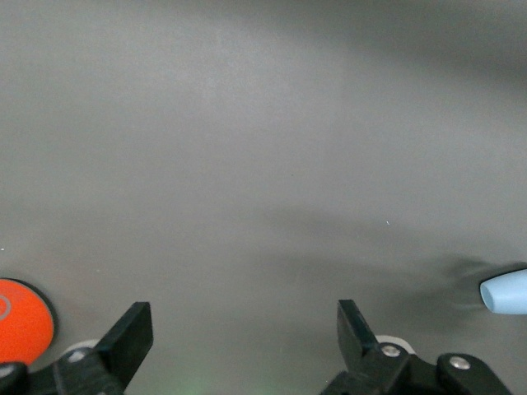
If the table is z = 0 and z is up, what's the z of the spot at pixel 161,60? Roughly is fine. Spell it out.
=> Zero millimetres
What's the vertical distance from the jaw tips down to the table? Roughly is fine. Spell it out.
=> Four hundred eight millimetres
